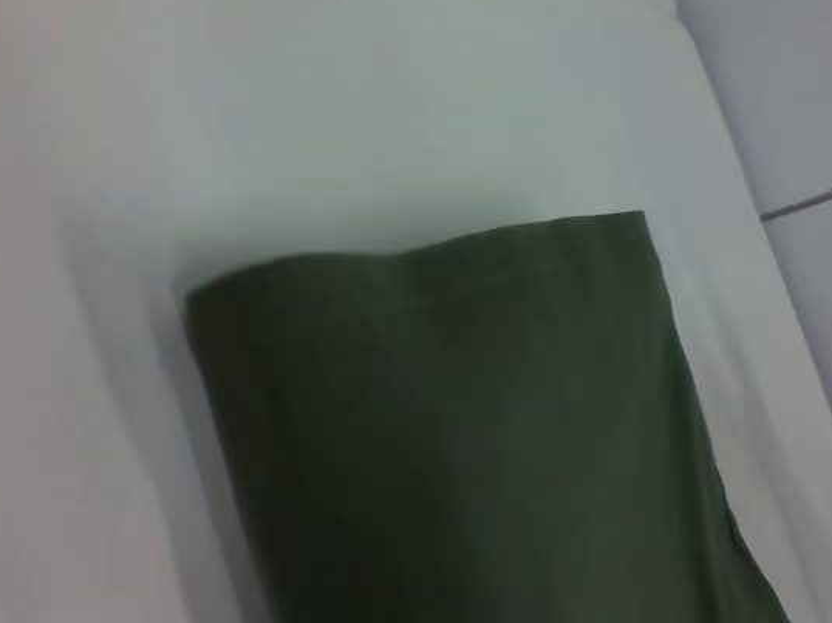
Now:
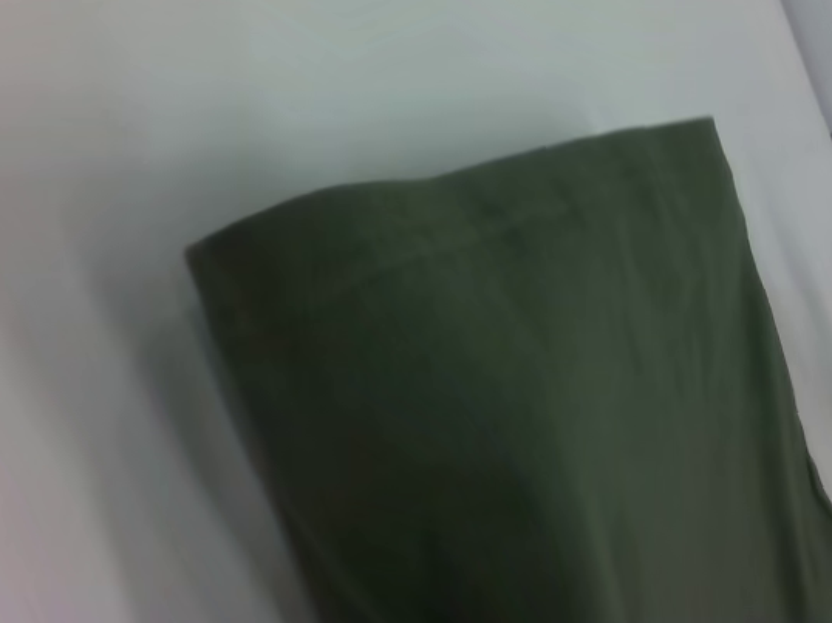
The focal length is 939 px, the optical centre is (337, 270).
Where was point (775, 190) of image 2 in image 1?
[708, 267]
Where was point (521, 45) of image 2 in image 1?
[488, 140]
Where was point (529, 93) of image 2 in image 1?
[494, 181]
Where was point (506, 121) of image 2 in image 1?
[475, 205]
